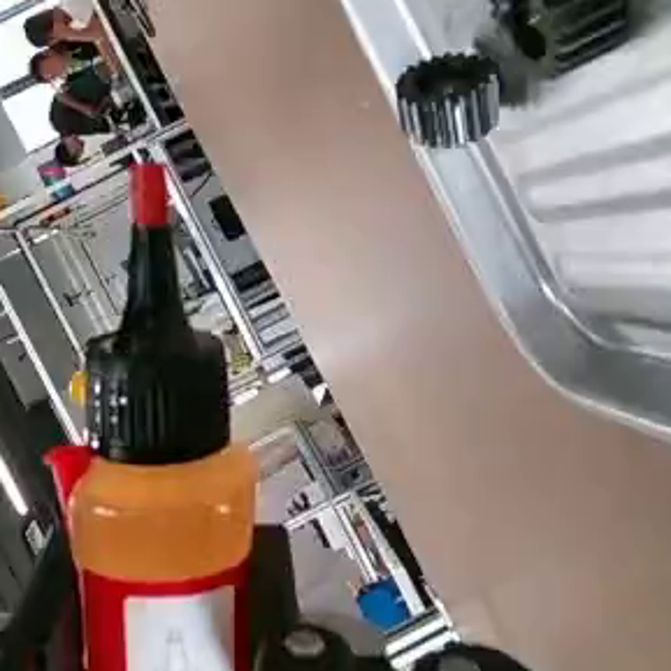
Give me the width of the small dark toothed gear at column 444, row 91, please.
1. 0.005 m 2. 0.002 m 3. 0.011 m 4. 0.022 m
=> 4
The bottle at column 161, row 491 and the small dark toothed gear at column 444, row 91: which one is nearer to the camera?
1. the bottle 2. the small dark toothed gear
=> 1
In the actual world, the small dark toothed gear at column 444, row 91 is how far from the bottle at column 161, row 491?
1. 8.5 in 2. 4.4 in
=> 2
